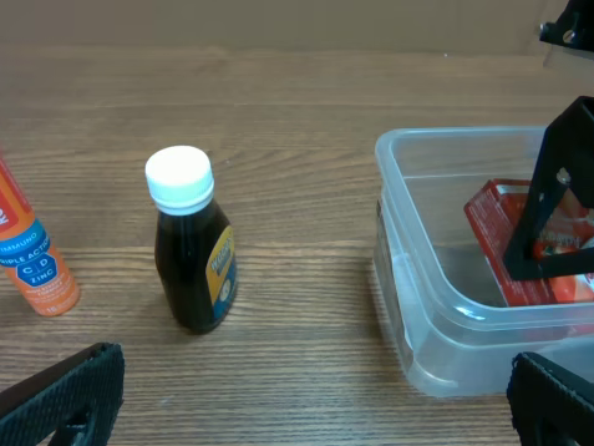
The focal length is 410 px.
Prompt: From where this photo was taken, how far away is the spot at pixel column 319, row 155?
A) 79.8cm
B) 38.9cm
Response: B

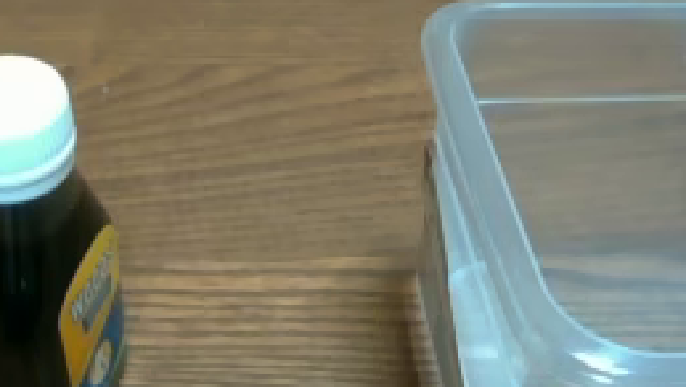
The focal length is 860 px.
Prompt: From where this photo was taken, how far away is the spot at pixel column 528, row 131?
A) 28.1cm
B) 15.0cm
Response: A

